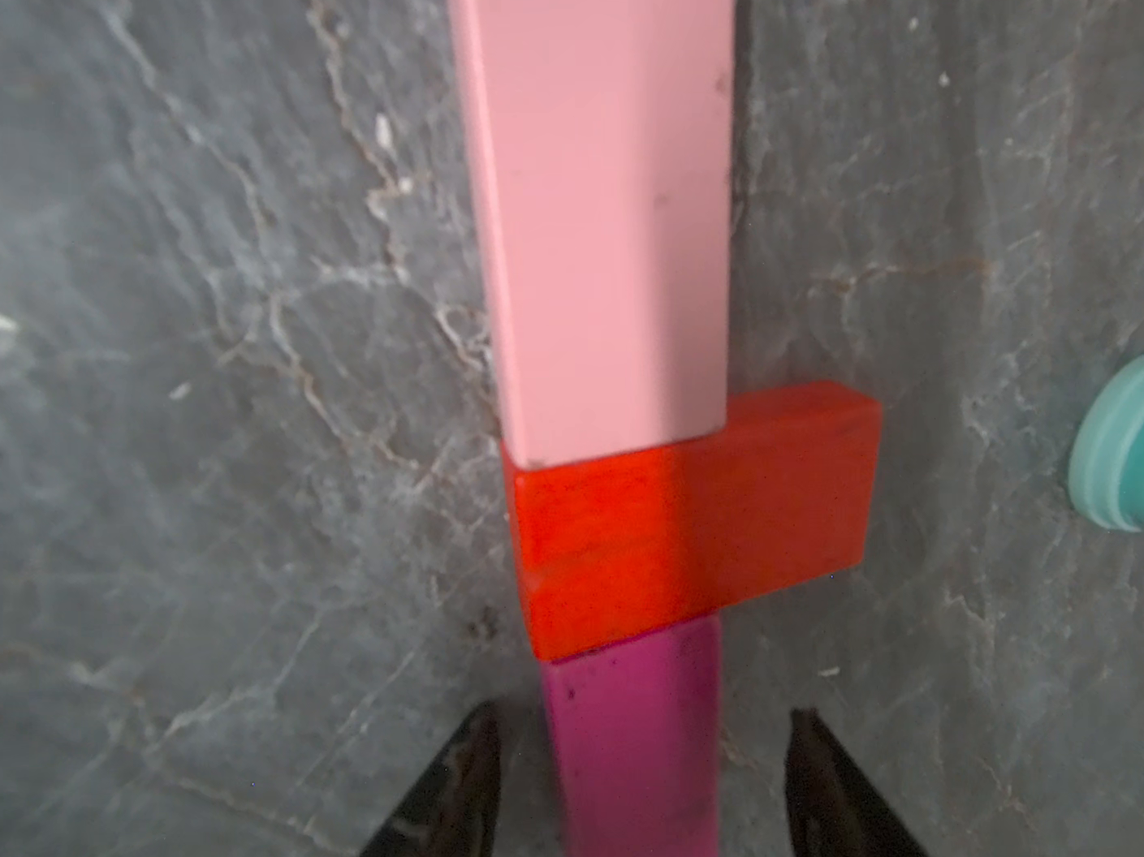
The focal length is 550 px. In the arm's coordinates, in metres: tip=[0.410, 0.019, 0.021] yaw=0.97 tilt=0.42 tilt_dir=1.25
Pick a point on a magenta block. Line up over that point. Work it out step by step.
Magenta block: pixel (634, 762)
Where the gripper would land: (653, 736)
Gap right in the image ≈ -0.004 m
Gap up in the image ≈ -0.001 m
Image right, in the arm's axes = (cos(yaw), sin(yaw)) = (cos(0.97), sin(0.97)) = (0.565, 0.825)
Image up, in the arm's axes = (-sin(yaw), cos(yaw)) = (-0.825, 0.565)
Move = gap right × image right + gap up × image up = -0.004 × (0.565, 0.825) + (-0.001) × (-0.825, 0.565) = (-0.001, -0.004) m
New position = tip + move = (0.410, 0.019) + (-0.001, -0.004) = (0.409, 0.015) m
Distance to move = √((-0.001)² + (-0.004)²) = 0.004 m
Lined up to begin with (within 0.02 m)? 0.004 < 0.02, so yes
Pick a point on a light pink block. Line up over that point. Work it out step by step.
Light pink block: pixel (606, 188)
Where the gripper would land: (653, 736)
Gap right in the image ≈ -0.008 m
Gap up in the image ≈ 0.082 m
Image right, in the arm's axes = (cos(yaw), sin(yaw)) = (cos(0.97), sin(0.97)) = (0.565, 0.825)
Image up, in the arm's axes = (-sin(yaw), cos(yaw)) = (-0.825, 0.565)
Move = gap right × image right + gap up × image up = -0.008 × (0.565, 0.825) + 0.082 × (-0.825, 0.565) = (-0.072, 0.040) m
New position = tip + move = (0.410, 0.019) + (-0.072, 0.040) = (0.338, 0.059) m
Distance to move = √((-0.072)² + 0.040²) = 0.082 m
Lined up to begin with (within 0.02 m)? 0.082 ≥ 0.02, so no
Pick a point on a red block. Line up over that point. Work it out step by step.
Red block: pixel (692, 518)
Where the gripper would land: (653, 736)
Gap right in the image ≈ 0.005 m
Gap up in the image ≈ 0.041 m
Image right, in the arm's axes = (cos(yaw), sin(yaw)) = (cos(0.97), sin(0.97)) = (0.565, 0.825)
Image up, in the arm's axes = (-sin(yaw), cos(yaw)) = (-0.825, 0.565)
Move = gap right × image right + gap up × image up = 0.005 × (0.565, 0.825) + 0.041 × (-0.825, 0.565) = (-0.031, 0.027) m
New position = tip + move = (0.410, 0.019) + (-0.031, 0.027) = (0.379, 0.046) m
Distance to move = √((-0.031)² + 0.027²) = 0.041 m
Lined up to begin with (within 0.02 m)? 0.041 ≥ 0.02, so no
